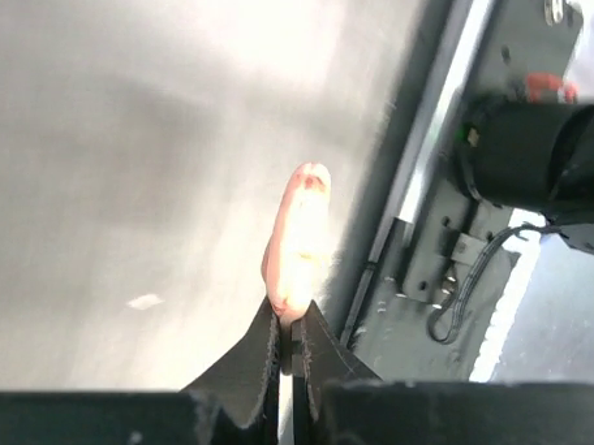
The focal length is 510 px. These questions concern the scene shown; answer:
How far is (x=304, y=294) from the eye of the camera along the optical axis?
126 mm

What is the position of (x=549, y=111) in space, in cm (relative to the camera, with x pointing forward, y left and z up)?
(26.3, -13.0, 5.7)

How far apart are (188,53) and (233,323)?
5.18 inches

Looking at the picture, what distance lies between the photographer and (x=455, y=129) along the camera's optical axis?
0.968 ft

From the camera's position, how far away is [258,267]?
0.262 meters

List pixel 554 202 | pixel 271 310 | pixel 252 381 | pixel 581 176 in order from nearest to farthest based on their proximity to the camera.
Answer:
pixel 252 381
pixel 271 310
pixel 581 176
pixel 554 202

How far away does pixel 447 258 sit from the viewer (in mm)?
313

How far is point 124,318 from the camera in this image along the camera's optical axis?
0.771 ft

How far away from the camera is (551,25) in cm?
31.0

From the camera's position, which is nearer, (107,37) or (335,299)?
(107,37)

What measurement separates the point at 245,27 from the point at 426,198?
14.0 centimetres

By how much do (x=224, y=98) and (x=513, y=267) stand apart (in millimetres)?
237

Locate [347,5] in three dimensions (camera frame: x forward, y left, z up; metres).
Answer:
(0.254, -0.025, 0.106)

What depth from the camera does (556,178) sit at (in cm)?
25.1

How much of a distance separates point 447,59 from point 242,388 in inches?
10.15

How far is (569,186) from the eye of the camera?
224 millimetres

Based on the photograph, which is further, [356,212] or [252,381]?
[356,212]

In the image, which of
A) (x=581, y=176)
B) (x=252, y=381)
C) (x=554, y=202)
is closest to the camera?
(x=252, y=381)

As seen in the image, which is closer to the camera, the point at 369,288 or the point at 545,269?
the point at 369,288

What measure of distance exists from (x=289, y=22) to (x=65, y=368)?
189 millimetres

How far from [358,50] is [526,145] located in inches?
3.91

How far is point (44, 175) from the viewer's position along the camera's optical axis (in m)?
0.207

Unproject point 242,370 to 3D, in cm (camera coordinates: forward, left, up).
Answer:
(8.9, 1.0, -2.6)
